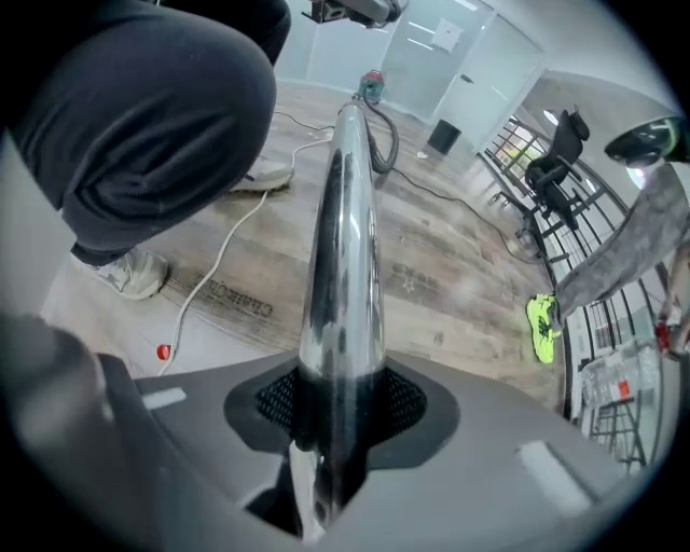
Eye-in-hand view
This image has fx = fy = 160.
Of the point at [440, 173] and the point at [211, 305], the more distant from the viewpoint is the point at [440, 173].
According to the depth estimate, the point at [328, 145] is 62.1 cm from the camera.
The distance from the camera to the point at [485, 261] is 55.8 cm.
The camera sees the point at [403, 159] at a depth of 76.5 cm.
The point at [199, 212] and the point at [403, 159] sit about 94.5 cm from each other.
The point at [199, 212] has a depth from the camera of 33.8 cm.
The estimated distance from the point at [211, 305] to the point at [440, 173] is 122.4 cm.
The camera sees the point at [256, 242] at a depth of 34.2 cm.
